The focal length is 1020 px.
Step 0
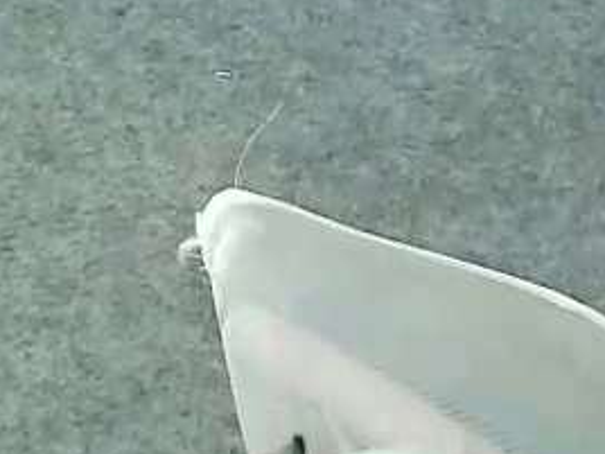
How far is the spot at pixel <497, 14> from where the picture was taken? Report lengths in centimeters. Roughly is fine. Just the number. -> 37
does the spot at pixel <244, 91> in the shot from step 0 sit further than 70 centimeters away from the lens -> no
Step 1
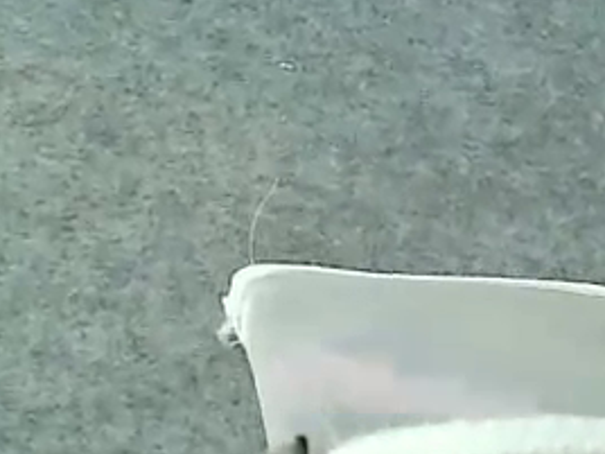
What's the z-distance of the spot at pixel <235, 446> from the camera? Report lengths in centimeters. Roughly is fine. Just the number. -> 28
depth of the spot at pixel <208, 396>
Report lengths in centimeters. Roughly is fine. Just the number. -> 29
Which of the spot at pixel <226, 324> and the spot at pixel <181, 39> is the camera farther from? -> spot at pixel <181, 39>
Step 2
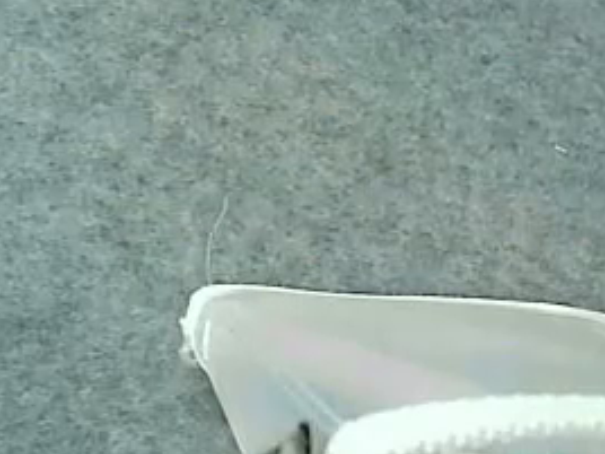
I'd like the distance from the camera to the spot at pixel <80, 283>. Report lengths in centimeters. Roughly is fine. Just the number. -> 31
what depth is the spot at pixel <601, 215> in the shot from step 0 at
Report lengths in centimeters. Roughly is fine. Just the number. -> 32
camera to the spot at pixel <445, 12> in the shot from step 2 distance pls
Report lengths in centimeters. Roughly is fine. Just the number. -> 37
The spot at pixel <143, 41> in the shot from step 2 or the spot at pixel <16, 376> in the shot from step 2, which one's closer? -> spot at pixel <16, 376> in the shot from step 2
